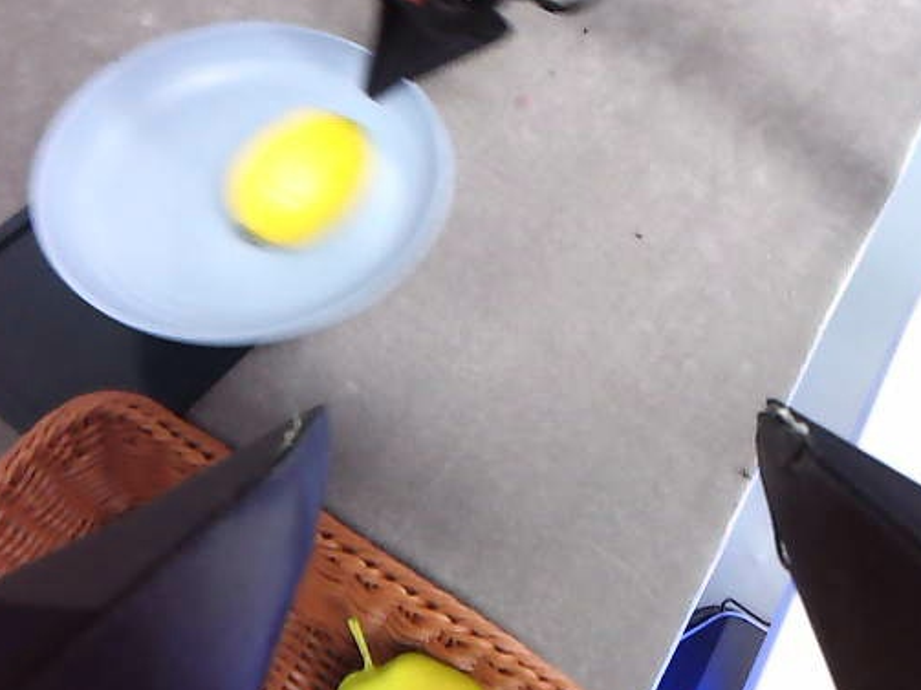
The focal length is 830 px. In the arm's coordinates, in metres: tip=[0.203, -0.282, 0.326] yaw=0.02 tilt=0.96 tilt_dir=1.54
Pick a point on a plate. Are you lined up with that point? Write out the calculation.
Plate: pixel (169, 227)
Going straight down, the gripper lands at: (500, 681)
Error right in the image: about -0.204 m
Error up in the image: about 0.246 m
Image right, in the arm's axes = (cos(yaw), sin(yaw)) = (cos(0.02), sin(0.02)) = (1.000, 0.020)
Image up, in the arm's axes = (-sin(yaw), cos(yaw)) = (-0.020, 1.000)
Move = error right * image right + error up * image up = -0.204 * (1.000, 0.020) + 0.246 * (-0.020, 1.000) = (-0.209, 0.242) m
New position = tip + move = (0.203, -0.282) + (-0.209, 0.242) = (-0.006, -0.040) m
Distance to move = sqrt((-0.209)^2 + 0.242^2) = 0.320 m
Lined up (within 0.02 m)? 0.320 >= 0.02, so no
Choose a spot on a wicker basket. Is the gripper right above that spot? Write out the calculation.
Wicker basket: pixel (57, 491)
Going straight down, the gripper lands at: (500, 681)
Error right in the image: about -0.205 m
Error up in the image: about 0.078 m
Image right, in the arm's axes = (cos(yaw), sin(yaw)) = (cos(0.02), sin(0.02)) = (1.000, 0.020)
Image up, in the arm's axes = (-sin(yaw), cos(yaw)) = (-0.020, 1.000)
Move = error right * image right + error up * image up = -0.205 * (1.000, 0.020) + 0.078 * (-0.020, 1.000) = (-0.207, 0.074) m
New position = tip + move = (0.203, -0.282) + (-0.207, 0.074) = (-0.004, -0.208) m
Distance to move = sqrt((-0.207)^2 + 0.074^2) = 0.220 m
Lined up (within 0.02 m)? 0.220 >= 0.02, so no
